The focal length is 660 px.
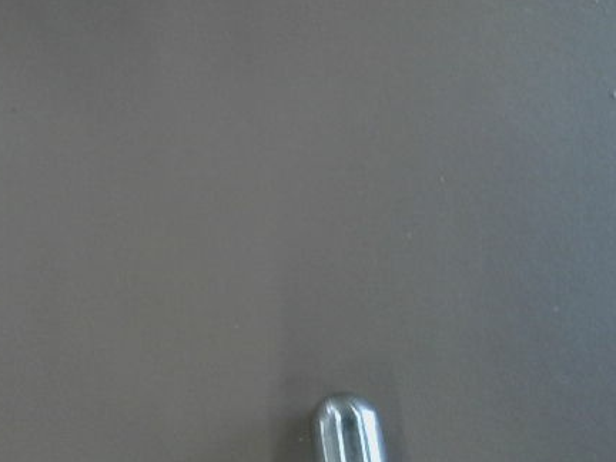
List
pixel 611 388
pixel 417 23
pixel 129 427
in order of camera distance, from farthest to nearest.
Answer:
pixel 417 23 > pixel 611 388 > pixel 129 427

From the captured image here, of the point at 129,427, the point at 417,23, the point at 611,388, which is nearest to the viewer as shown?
the point at 129,427

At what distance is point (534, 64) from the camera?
28.8 cm

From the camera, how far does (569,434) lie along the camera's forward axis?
0.248 meters

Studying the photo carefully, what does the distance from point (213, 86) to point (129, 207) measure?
5.9 cm

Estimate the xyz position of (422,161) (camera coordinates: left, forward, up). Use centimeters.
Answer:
(-4.5, 26.9, 2.7)

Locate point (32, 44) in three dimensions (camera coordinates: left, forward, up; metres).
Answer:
(0.108, 0.258, 0.073)

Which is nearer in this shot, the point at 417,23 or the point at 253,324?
the point at 253,324

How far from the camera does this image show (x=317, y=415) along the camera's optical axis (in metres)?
0.236

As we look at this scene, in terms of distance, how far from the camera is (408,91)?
0.277 metres

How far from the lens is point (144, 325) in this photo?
236 millimetres

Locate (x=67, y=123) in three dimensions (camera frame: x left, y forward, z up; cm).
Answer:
(9.2, 25.2, 4.1)

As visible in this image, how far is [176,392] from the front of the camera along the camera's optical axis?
231mm

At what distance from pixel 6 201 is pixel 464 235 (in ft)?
0.572

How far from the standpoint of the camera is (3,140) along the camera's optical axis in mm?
246

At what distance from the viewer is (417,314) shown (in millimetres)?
252

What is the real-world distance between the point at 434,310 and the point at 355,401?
0.046 meters

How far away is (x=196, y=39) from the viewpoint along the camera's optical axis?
10.59 inches

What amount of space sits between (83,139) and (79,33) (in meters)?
0.045

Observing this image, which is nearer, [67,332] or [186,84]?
[67,332]

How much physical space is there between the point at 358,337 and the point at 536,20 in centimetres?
15.7

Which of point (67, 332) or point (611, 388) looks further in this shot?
point (611, 388)

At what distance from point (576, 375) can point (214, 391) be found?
136 millimetres
